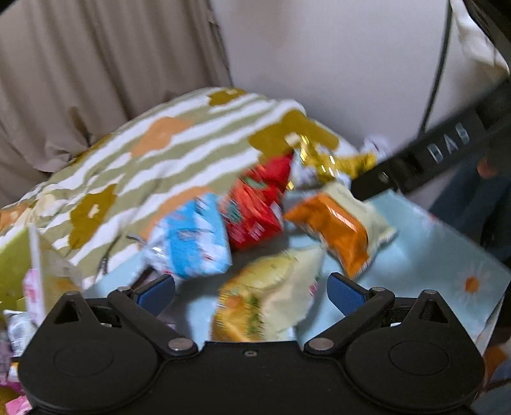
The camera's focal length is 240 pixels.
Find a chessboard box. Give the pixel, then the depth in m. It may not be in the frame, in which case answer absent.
absent
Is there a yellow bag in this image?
yep
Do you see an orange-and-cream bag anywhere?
yep
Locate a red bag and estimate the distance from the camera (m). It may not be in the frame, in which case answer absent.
[255, 204], 0.227 m
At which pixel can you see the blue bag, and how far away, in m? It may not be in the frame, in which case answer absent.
[192, 239], 0.207 m
